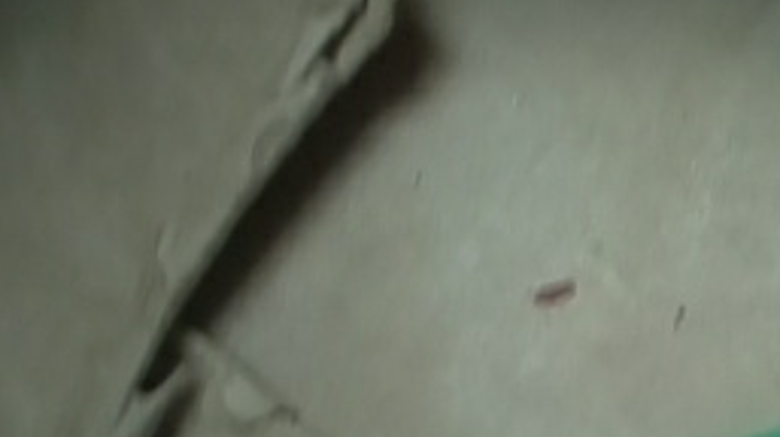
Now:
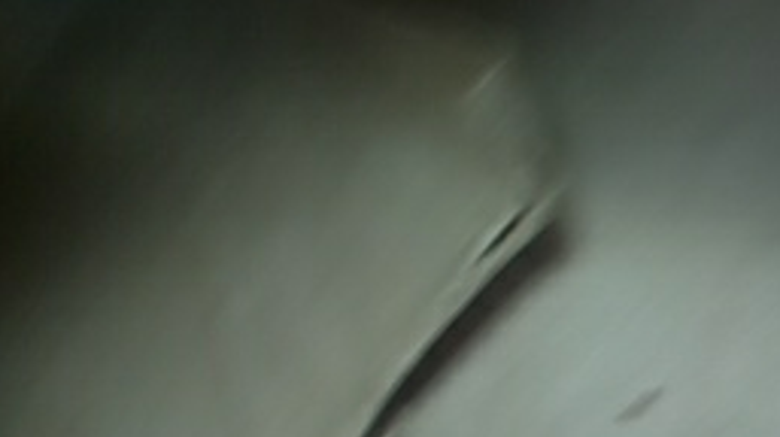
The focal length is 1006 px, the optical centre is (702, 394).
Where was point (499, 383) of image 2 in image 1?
[348, 269]
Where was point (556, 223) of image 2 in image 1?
[414, 24]
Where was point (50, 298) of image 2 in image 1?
out of view
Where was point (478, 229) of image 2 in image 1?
[296, 39]
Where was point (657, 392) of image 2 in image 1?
[580, 269]
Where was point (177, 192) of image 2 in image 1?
out of view
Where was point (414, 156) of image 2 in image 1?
out of view
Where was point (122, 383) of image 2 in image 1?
out of view
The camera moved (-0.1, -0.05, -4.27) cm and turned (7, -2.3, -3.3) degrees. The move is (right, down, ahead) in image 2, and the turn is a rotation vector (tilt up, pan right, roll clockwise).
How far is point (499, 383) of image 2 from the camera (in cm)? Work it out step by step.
Same point in image 1: (348, 269)
Lens distortion: small
Corrected for the turn = (348, 269) rotated by (-7, 2.3, 3.3) degrees = (400, 375)
Shift in x = 400 - 499 = -99 px
Pixels from centre = 400 - 702 = -302 px
Depth = (focal length · move right - pixels from centre · move ahead) / shift = (1006 · (-0.1) - (-302) · (-4.27)) / (-99) = (-100.6 - 1289.54) / (-99) = -1390.14 / (-99) = 14.0 cm
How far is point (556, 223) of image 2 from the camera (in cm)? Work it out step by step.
Same point in image 1: (414, 24)
Lens distortion: small
Corrected for the turn = (414, 24) rotated by (-7, 2.3, 3.3) degrees = (484, 147)
Shift in y = 147 - 223 = -76 px
Pixels from centre = 147 - 394 = -247 px
Depth = (focal length · move down - pixels from centre · move ahead) / shift = (1006 · (-0.05) - (-247) · (-4.27)) / (-76) = (-50.3 - 1054.69) / (-76) = -1104.99 / (-76) = 14.5 cm
